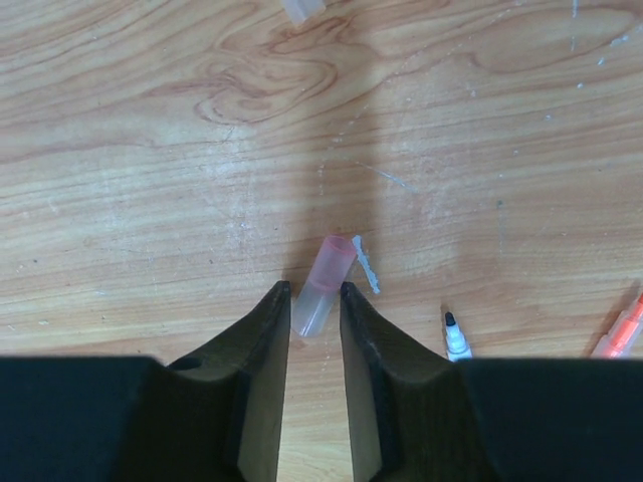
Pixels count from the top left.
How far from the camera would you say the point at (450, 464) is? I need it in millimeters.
40 millimeters
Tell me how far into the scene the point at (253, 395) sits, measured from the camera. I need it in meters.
0.063 meters
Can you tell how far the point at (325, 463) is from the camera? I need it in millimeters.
194 millimeters
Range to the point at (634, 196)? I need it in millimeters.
130 millimeters
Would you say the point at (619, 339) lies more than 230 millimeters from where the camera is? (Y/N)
N
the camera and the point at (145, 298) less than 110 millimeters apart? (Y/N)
N
